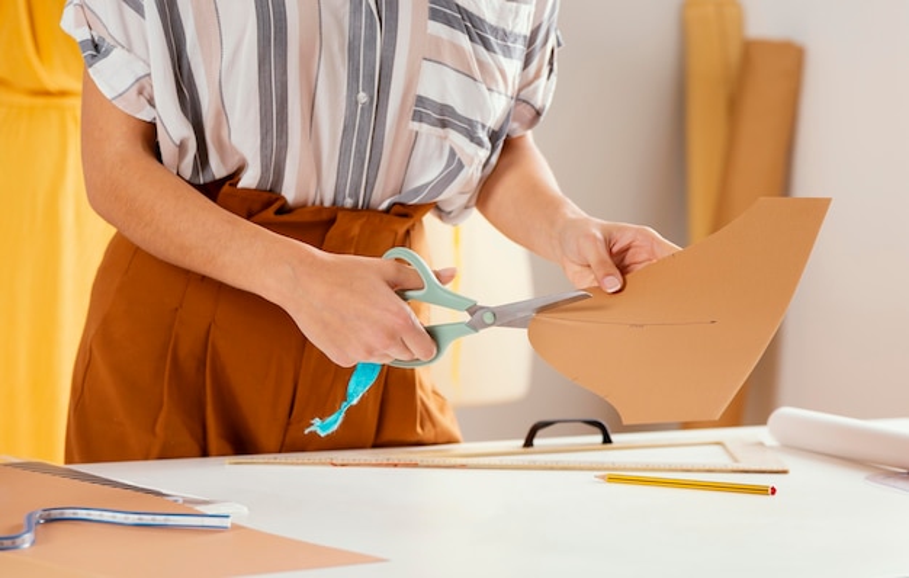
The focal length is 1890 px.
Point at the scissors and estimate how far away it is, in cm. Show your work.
Position in the image: (469, 307)
Edges: (401, 296), (588, 296)
Size in the image = 588 - 401 = 187 px
True size ~ 18.8 cm
Distance from the camera = focal length * true size / size in the image = 1890 * 18.8 / 187 = 190.0 cm
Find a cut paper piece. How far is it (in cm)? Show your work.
Position in the image: (686, 317)
Edges: (578, 384), (828, 204)
Size in the image = sqrt((828 - 578)**2 + (384 - 204)**2) = 308 px
True size ~ 30.7 cm
Distance from the camera = focal length * true size / size in the image = 1890 * 30.7 / 308 = 188.4 cm
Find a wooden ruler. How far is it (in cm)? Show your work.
Position in the image: (540, 458)
Edges: (227, 462), (780, 462)
Size in the image = 780 - 227 = 553 px
True size ~ 60.1 cm
Distance from the camera = focal length * true size / size in the image = 1890 * 60.1 / 553 = 205.4 cm
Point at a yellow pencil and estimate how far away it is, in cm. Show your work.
Position in the image: (690, 484)
Edges: (597, 477), (776, 491)
Size in the image = sqrt((776 - 597)**2 + (491 - 477)**2) = 180 px
True size ~ 17.9 cm
Distance from the camera = focal length * true size / size in the image = 1890 * 17.9 / 180 = 187.9 cm
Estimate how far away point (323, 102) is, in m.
2.134
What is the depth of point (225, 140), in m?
2.130
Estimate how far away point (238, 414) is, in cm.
213.8
